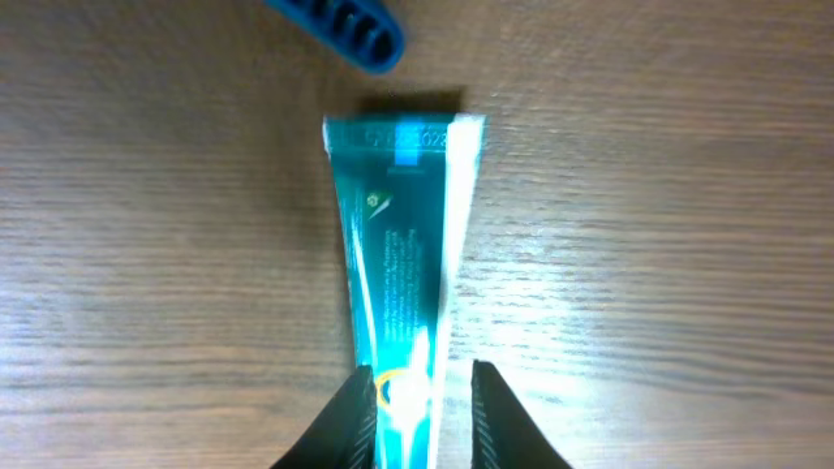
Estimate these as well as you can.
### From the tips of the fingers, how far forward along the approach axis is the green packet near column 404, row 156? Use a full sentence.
In the pointing direction, the distance still to close between the jaws and the green packet near column 404, row 156 is 0.8 in.

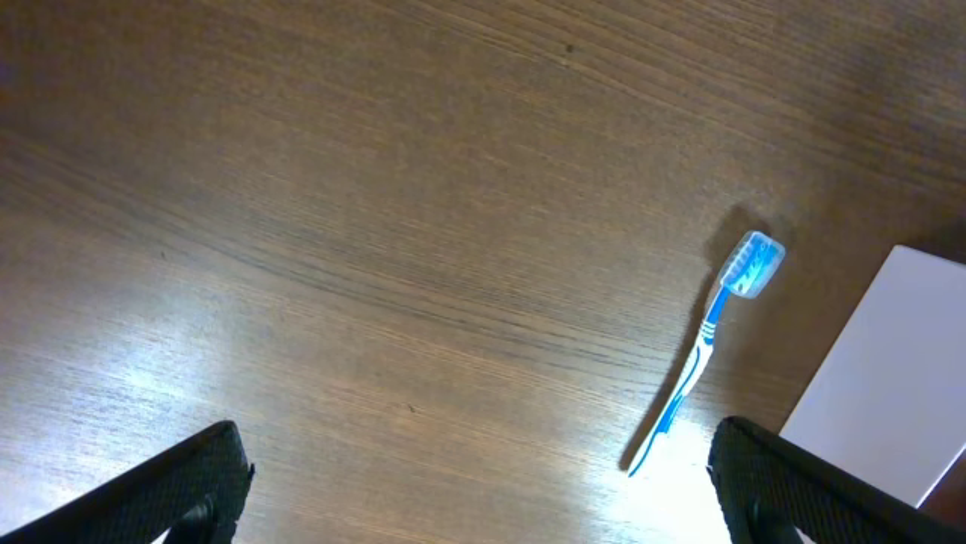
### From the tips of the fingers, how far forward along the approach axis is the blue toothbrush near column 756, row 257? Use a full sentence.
In the pointing direction, the distance still to close between the jaws and the blue toothbrush near column 756, row 257 is 7.1 in.

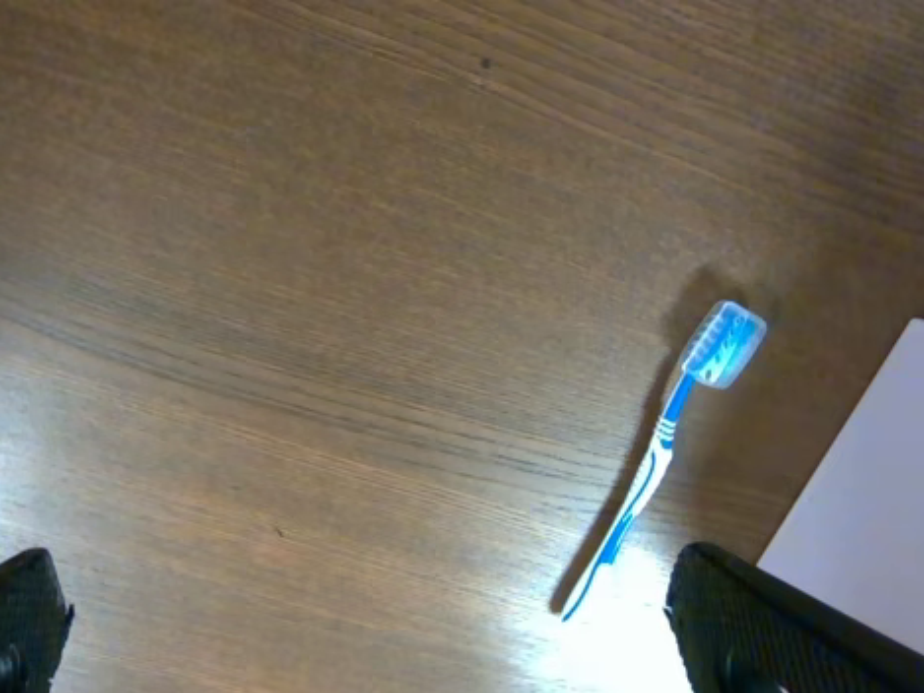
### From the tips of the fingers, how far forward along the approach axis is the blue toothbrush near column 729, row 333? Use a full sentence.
In the pointing direction, the distance still to close between the jaws and the blue toothbrush near column 729, row 333 is 7.2 in.

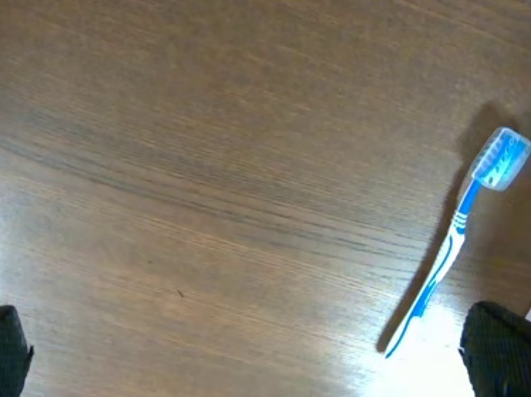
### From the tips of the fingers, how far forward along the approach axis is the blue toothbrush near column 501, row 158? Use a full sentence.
In the pointing direction, the distance still to close between the jaws and the blue toothbrush near column 501, row 158 is 7.1 in.

